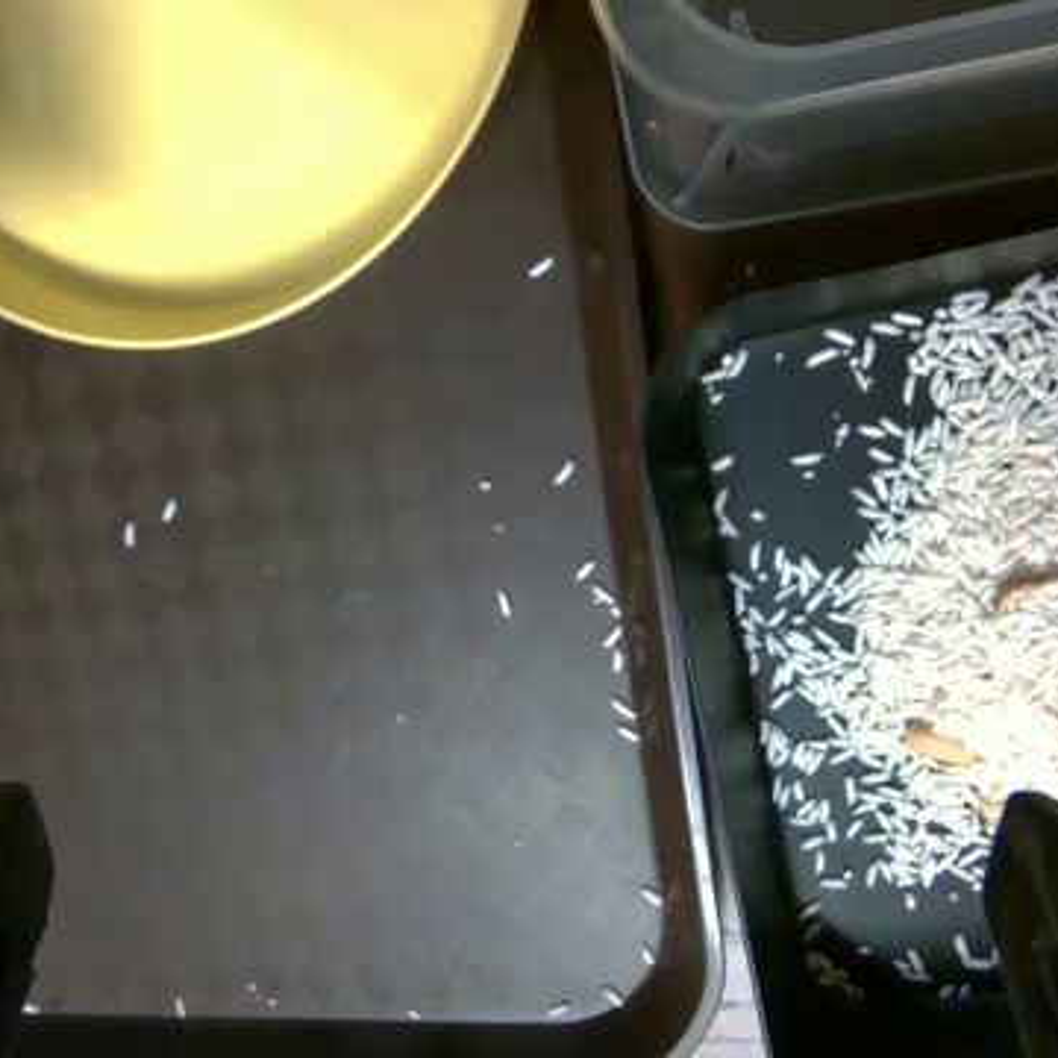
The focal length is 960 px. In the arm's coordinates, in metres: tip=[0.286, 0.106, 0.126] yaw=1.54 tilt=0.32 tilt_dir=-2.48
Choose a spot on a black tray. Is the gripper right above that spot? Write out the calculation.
Black tray: pixel (988, 265)
Where the gripper would land: (627, 570)
Gap right in the picture ~ 0.072 m
Gap up in the picture ~ 0.069 m
Picture right, in the arm's axes = (cos(yaw), sin(yaw)) = (cos(1.54), sin(1.54)) = (0.031, 1.000)
Picture up, in the arm's axes = (-sin(yaw), cos(yaw)) = (-1.000, 0.031)
Move = gap right * picture right + gap up * picture up = 0.072 * (0.031, 1.000) + 0.069 * (-1.000, 0.031) = (-0.067, 0.074) m
New position = tip + move = (0.286, 0.106) + (-0.067, 0.074) = (0.219, 0.180) m
Length of the move = sqrt((-0.067)**2 + 0.074**2) = 0.100 m
Lined up (within 0.02 m)? 0.100 >= 0.02, so no
